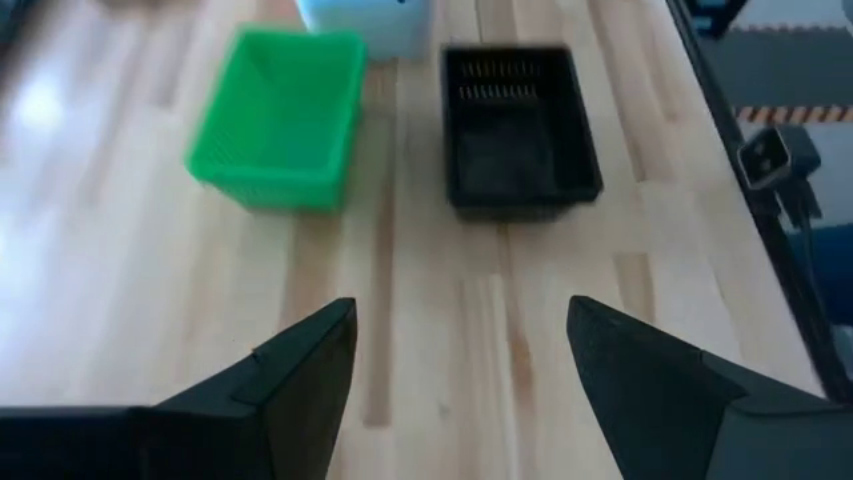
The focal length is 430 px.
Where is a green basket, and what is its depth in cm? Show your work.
Pixel: (273, 144)
Endpoints: (260, 205), (291, 32)
Size in pixels = √((291 - 260)² + (205 - 32)²) = 176 px
Actual size ≈ 15.5 cm
Depth = focal length × actual size / size in pixels = 430 × 15.5 / 176 = 37.9 cm
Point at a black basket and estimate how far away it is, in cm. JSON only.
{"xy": [520, 152], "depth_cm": 40.4}
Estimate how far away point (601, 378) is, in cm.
9.1
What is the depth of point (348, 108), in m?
0.34
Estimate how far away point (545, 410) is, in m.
0.31
